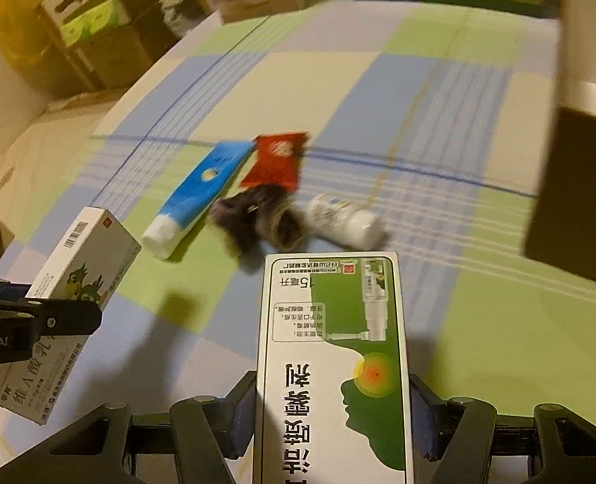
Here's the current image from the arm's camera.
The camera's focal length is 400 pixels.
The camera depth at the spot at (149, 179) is 15.2 inches.
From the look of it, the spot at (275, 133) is 14.5 inches from the camera.
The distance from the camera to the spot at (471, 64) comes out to 14.3 inches.
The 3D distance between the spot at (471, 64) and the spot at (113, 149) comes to 16.4 inches.
